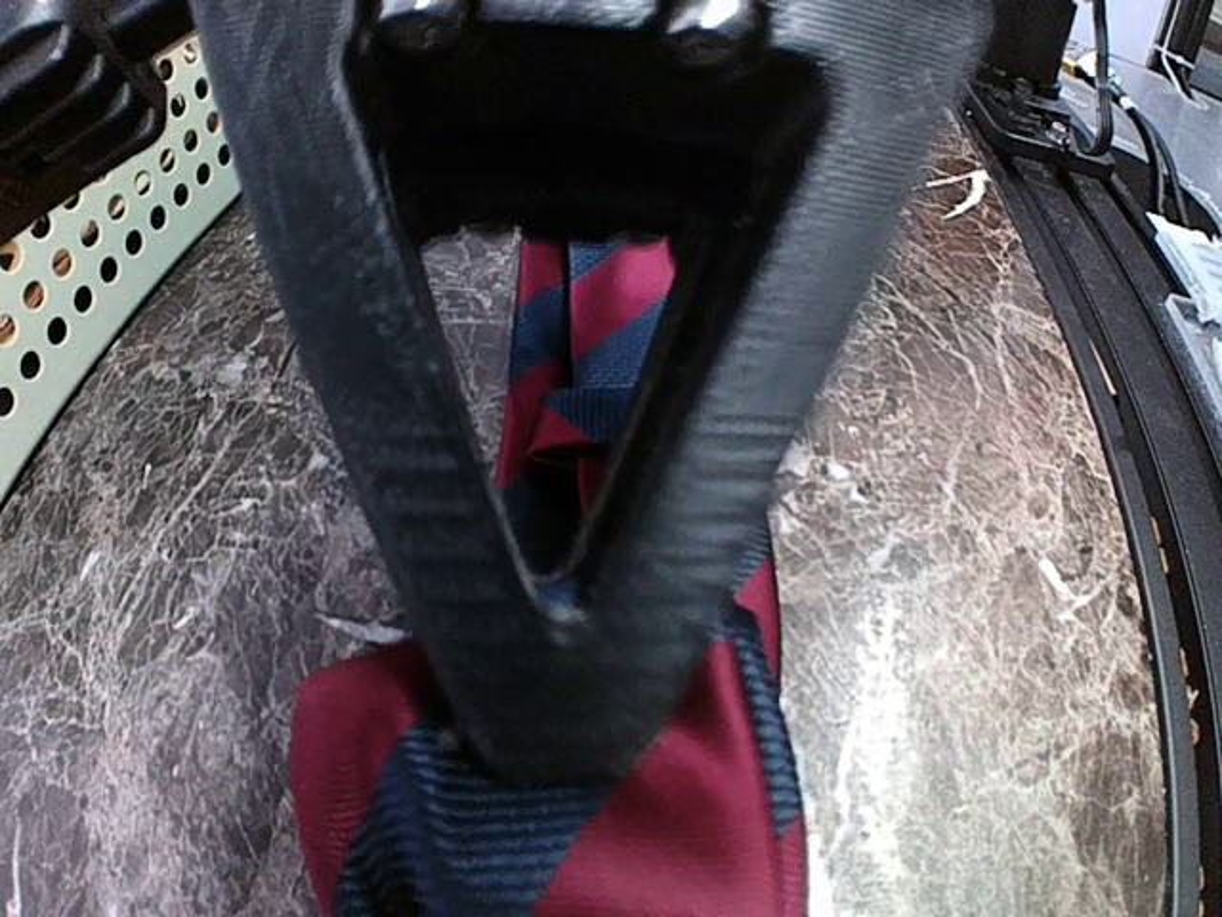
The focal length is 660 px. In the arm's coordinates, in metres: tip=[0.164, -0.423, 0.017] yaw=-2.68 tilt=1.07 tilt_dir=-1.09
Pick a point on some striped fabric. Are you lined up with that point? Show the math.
Striped fabric: pixel (409, 831)
Where the gripper would land if lowered straight down: (610, 808)
Offset right in the image ≈ -0.016 m
Offset up in the image ≈ -0.009 m
Image right, in the arm's axes = (cos(yaw), sin(yaw)) = (cos(-2.68), sin(-2.68)) = (-0.895, -0.445)
Image up, in the arm's axes = (-sin(yaw), cos(yaw)) = (0.445, -0.895)
Move = offset right × image right + offset up × image up = -0.016 × (-0.895, -0.445) + (-0.009) × (0.445, -0.895) = (0.010, 0.015) m
New position = tip + move = (0.164, -0.423) + (0.010, 0.015) = (0.174, -0.408) m
Length of the move = √(0.010² + 0.015²) = 0.018 m
Lined up (within 0.02 m)? 0.018 < 0.02, so yes
